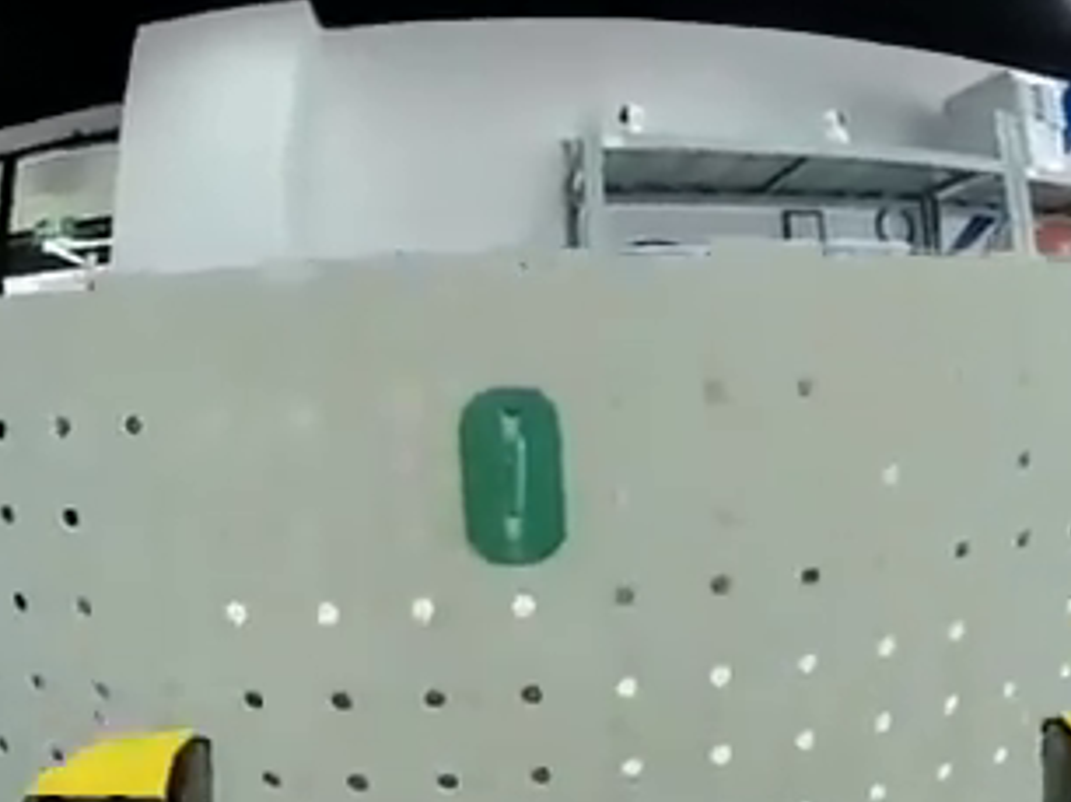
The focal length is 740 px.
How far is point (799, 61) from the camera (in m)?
2.858
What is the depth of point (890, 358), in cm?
19.8
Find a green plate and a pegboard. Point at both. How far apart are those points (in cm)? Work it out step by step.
Green plate: at (512, 478), depth ≈ 18.3 cm
Pegboard: at (635, 691), depth ≈ 18.8 cm
Difference across the image ≈ 6.7 cm
Depth difference = 18.8 − 18.3 = 0.5 cm
Distance = √(difference across the image² + depth difference²) = √(6.7² + 0.5²) = 6.7 cm
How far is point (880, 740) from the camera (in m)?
0.200
